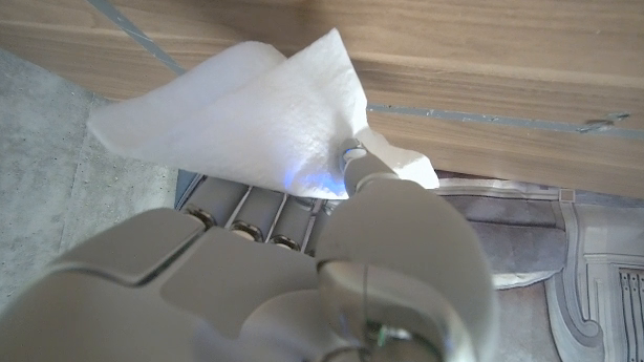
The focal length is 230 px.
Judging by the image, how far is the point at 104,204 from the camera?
1.437ft

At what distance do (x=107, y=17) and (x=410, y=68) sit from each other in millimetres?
248

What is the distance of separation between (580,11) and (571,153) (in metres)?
0.267

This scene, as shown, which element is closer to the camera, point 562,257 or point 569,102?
point 569,102

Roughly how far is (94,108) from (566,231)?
3.012 ft

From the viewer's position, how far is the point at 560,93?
0.191 m

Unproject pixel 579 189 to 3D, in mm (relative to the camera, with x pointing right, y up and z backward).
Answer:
(527, -17, -480)

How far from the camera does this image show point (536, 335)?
457mm

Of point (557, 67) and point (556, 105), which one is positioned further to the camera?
point (556, 105)

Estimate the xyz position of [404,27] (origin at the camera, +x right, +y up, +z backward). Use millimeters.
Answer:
(52, 90, -152)

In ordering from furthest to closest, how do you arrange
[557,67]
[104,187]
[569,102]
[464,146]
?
[104,187] → [464,146] → [569,102] → [557,67]

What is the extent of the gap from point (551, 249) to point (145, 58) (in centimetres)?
73.3

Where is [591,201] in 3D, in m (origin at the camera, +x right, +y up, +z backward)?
(0.562, -0.041, -0.489)

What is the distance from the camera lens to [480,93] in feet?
0.686

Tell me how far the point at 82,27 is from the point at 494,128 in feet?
1.389

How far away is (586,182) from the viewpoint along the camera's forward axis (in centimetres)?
42.2

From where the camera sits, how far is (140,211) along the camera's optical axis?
515 millimetres

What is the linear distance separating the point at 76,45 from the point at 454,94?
0.384 m

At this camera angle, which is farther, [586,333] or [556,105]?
[586,333]

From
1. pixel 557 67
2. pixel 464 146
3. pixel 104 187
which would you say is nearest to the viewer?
pixel 557 67

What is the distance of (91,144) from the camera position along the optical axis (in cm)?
40.1

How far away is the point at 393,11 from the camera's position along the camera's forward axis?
141 mm

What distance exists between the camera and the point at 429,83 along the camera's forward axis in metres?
0.206
